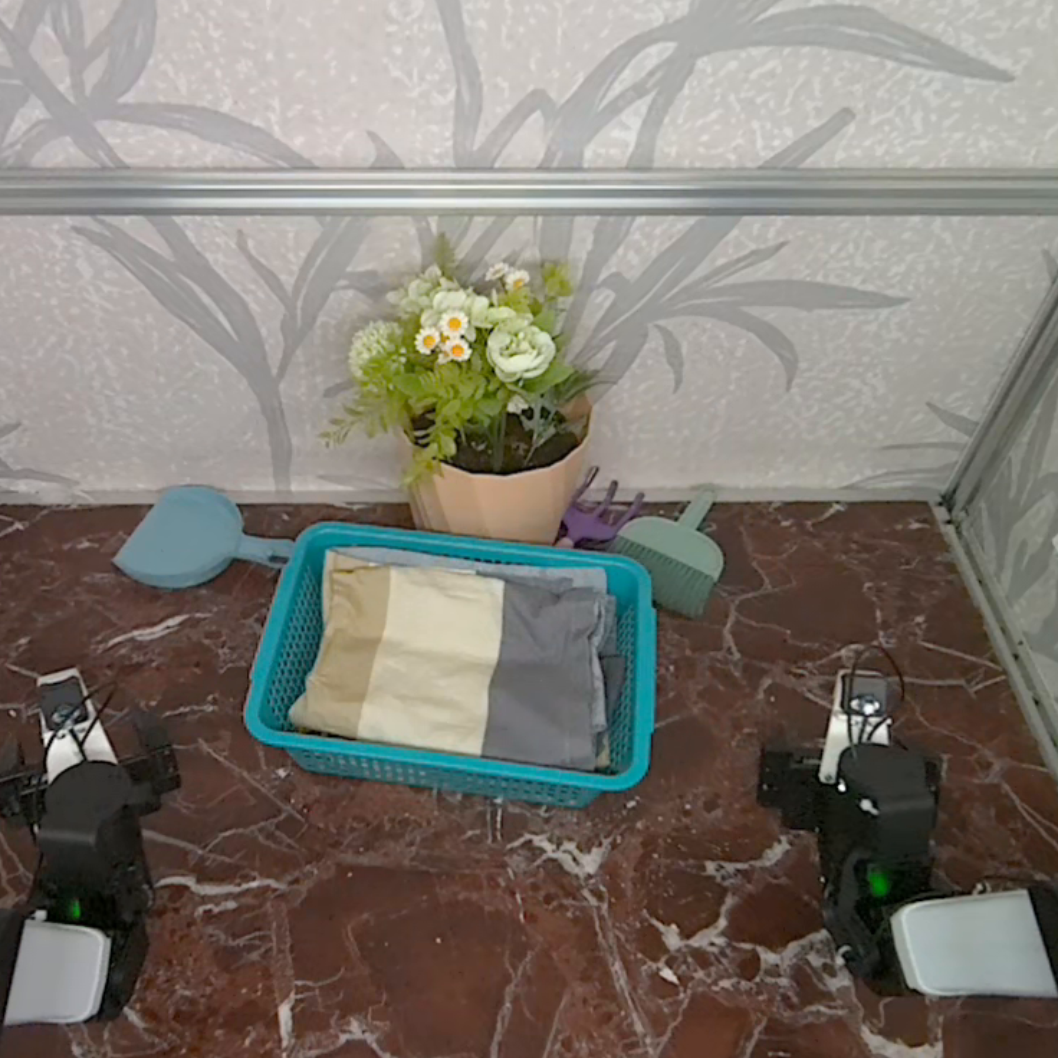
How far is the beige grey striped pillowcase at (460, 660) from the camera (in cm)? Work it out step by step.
Endpoints: (310, 648), (610, 673)
Physical span ≈ 27.8 cm
Apparent span = √((610 − 310)² + (673 − 648)²) = 301 px
Focal length ≈ 1060 px
Distance = focal length × physical span / apparent span = 1060 × 27.8 / 301 = 97.9 cm
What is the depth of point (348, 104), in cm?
92.7
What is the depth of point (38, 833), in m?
0.833
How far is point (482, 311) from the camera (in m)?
0.909
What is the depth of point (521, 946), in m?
0.901
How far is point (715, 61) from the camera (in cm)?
90.2
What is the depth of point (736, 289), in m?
1.076
